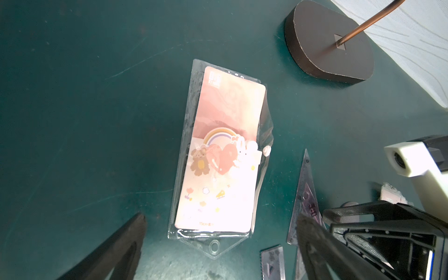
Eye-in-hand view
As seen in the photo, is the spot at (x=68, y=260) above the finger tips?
no

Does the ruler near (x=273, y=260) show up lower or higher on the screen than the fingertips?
lower

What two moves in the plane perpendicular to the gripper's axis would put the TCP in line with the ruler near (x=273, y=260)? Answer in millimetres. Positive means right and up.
+57, -107

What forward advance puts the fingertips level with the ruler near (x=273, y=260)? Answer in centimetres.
3.4

